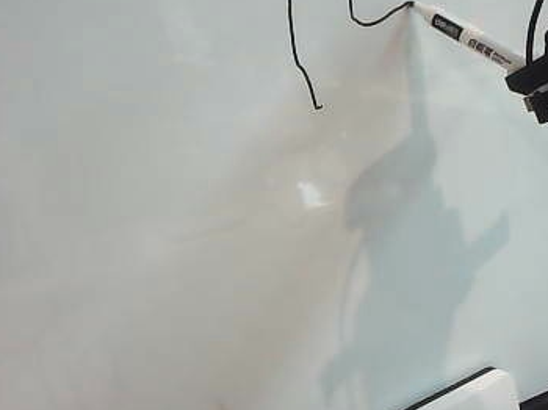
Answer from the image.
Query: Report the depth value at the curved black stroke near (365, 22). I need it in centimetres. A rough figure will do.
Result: Maybe 54 cm.
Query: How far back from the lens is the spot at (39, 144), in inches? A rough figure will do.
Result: 19 in or so.
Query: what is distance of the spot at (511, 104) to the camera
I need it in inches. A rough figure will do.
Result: Estimated at 24 in.
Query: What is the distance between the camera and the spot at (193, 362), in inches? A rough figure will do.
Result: Depth: 22 in.
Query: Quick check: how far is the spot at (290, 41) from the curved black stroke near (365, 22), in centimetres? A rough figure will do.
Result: Roughly 6 cm in a straight line.
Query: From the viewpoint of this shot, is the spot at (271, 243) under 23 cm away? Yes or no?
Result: No.
